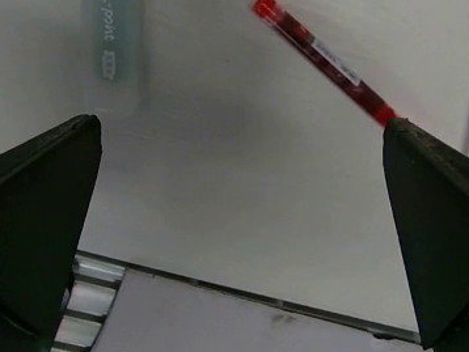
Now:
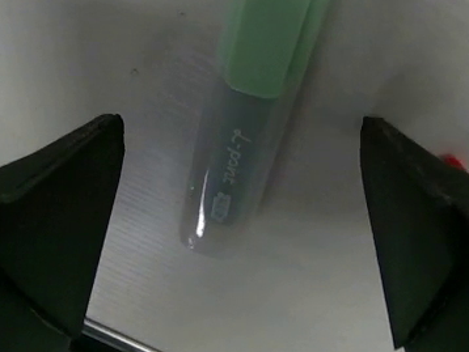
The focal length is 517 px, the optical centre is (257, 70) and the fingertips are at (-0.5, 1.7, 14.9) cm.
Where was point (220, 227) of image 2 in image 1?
[113, 83]
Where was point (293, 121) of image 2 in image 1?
out of view
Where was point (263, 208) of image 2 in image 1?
[147, 62]
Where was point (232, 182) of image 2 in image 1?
[112, 38]
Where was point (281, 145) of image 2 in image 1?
[145, 12]
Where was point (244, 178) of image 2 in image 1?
[120, 32]
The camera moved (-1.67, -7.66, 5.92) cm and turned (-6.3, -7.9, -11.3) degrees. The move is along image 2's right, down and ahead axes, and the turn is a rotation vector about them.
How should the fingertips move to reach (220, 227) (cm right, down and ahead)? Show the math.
Match in image 1: (113, 83)
Lens distortion: small
With the camera's turn undone = (113, 83) rotated by (6.3, 7.9, 11.3) degrees = (192, 6)
Shift in y = 6 - 227 = -221 px
Pixels from centre = 6 - 70 = -64 px
Depth = (focal length × move down - pixels from centre × move ahead) / shift = (517 × (-7.66) - (-64) × 5.92) / (-221) = (-3960.22 - (-378.88)) / (-221) = -3581.34 / (-221) = 16.2 cm
Right of the camera = (x - centre x) × depth / focal length = (220 - 257) × 16.2 / 517 = -1.2 cm
Down from the camera = (y - centre y) × depth / focal length = (227 - 70) × 16.2 / 517 = 4.9 cm
Offset = (right, down, depth) - fingertips = (-1.2, 4.9, 16.2) - (-0.5, 1.7, 14.9) = (-0.7, 3.2, 1.3) cm
If I closed now, would that point be between the fingertips? no
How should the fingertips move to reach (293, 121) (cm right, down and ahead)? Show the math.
Match in image 1: out of view, so can't triangulate
Depth ≈ 15.3 cm
Right of the camera = (x - centre x) × depth / focal length = (293 - 257) × 15.3 / 517 = 1.1 cm
Down from the camera = (y - centre y) × depth / focal length = (121 - 70) × 15.3 / 517 = 1.5 cm
Offset = (right, down, depth) - fingertips = (1.1, 1.5, 15.3) - (-0.5, 1.7, 14.9) = (1.6, -0.2, 0.4) cm
If I closed now, would that point be between the fingertips? yes
